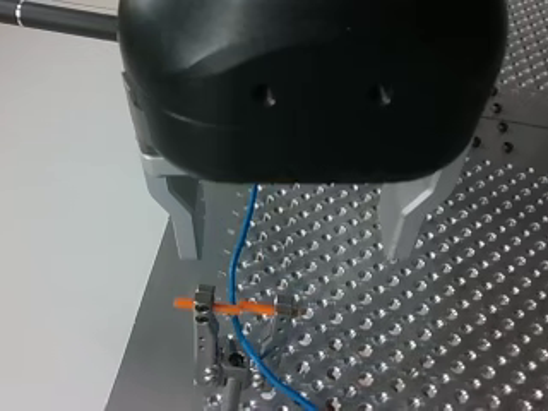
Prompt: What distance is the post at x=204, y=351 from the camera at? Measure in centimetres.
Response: 18.7 cm

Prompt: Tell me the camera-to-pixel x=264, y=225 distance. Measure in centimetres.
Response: 40.2 cm

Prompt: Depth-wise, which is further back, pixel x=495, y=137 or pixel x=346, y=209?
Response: pixel x=495, y=137

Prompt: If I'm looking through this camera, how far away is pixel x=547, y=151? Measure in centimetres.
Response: 50.6 cm

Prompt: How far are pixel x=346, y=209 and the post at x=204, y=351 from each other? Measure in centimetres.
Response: 25.7 cm

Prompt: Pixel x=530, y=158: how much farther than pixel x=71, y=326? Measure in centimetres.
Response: 15.9 cm

